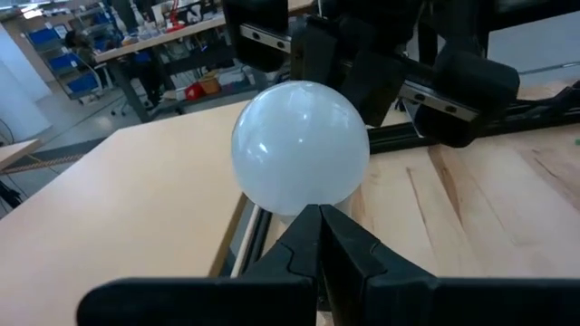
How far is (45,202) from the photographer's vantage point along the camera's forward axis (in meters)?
0.799

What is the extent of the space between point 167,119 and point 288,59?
3.336ft

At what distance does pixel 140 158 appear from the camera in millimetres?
884

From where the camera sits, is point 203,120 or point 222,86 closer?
point 203,120

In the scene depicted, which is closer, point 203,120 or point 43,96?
point 203,120

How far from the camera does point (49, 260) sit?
57.5 centimetres

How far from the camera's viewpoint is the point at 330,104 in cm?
12.6

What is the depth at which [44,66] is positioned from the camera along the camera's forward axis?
470.6 cm

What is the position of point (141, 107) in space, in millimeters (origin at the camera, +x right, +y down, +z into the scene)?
(-1319, -511, 2553)

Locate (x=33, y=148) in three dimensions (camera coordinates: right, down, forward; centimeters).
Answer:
(-110.4, -7.1, 123.5)

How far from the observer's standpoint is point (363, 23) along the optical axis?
7.02 inches

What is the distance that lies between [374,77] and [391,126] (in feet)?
1.590

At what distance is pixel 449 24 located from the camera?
46.2cm

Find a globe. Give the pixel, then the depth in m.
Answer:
[298, 145], 0.120 m

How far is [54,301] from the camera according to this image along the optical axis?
1.561ft

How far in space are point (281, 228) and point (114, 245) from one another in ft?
1.100

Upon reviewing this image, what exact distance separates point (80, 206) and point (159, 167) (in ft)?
0.684

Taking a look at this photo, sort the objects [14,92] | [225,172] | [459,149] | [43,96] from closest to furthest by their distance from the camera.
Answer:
1. [459,149]
2. [225,172]
3. [14,92]
4. [43,96]
